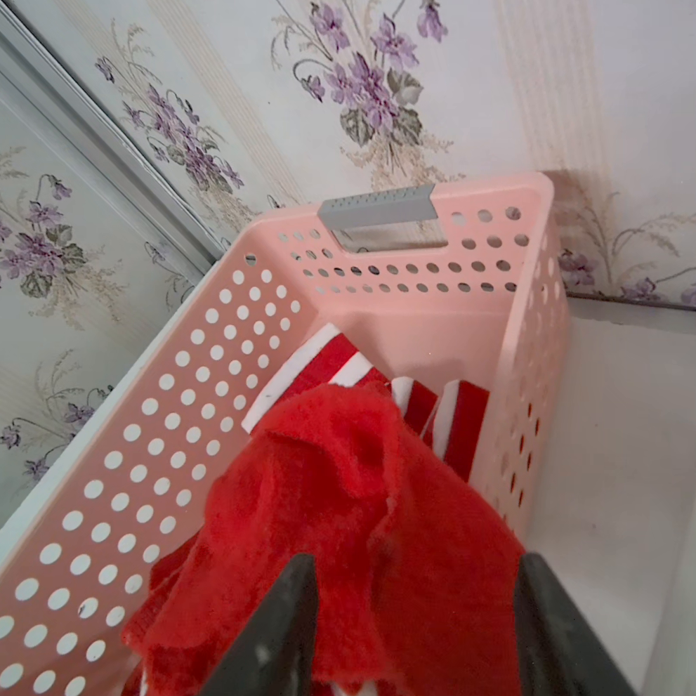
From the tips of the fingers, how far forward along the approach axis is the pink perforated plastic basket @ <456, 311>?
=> 20.0 cm
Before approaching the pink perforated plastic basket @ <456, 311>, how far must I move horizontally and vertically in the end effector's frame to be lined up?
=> right: 2.9 cm and down: 4.4 cm
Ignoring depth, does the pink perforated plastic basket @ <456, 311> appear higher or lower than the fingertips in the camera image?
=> higher
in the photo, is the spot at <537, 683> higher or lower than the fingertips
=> lower
